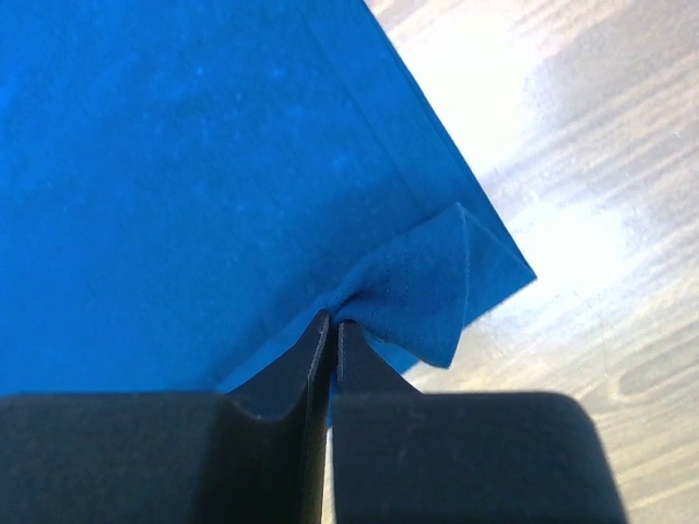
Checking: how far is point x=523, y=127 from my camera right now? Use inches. Point x=523, y=127 sits about 7.6in away.
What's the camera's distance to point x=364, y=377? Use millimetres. Around 88mm.
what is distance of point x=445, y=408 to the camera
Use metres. Approximately 0.033m.
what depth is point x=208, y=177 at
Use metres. It's roughly 0.212m from the lens.
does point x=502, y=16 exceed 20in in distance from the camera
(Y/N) N.
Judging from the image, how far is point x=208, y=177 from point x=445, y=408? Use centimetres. roughly 20.3cm
